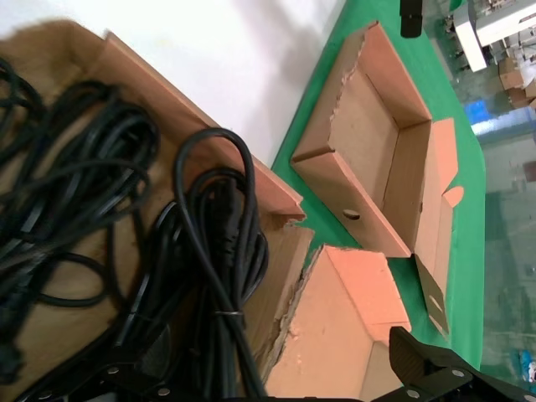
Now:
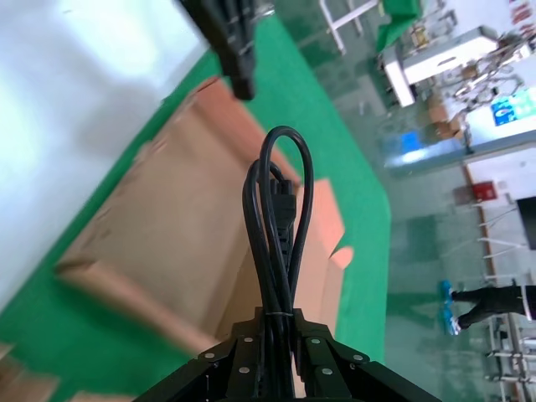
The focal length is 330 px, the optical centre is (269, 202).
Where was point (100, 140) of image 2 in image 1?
[295, 72]
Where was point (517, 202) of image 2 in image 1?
out of view
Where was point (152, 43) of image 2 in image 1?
out of view
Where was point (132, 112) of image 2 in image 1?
[309, 52]
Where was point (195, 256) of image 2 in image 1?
[359, 172]
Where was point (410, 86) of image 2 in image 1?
[483, 49]
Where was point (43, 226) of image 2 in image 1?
[275, 132]
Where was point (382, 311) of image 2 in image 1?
[481, 253]
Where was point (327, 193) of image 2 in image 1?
[450, 132]
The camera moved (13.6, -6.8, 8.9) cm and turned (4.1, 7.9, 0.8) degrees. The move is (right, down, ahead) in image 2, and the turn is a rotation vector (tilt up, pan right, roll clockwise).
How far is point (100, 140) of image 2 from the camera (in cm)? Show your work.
In image 1: (295, 72)
Lens distortion: small
With the camera's turn undone = (295, 72) rotated by (-4.1, -7.9, -0.8) degrees = (248, 99)
Shift in x = 248 − 100 = 148 px
Pixels from centre = 248 − 269 = -21 px
Depth = (focal length × move right − pixels from centre × move ahead) / shift = (330 × 13.6 − (-21) × 8.9) / 148 = (4488 − (-186.9)) / 148 = 4674.9 / 148 = 31.6 cm
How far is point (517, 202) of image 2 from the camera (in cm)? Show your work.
In image 1: out of view, so can't triangulate
Depth ≈ 546.1 cm
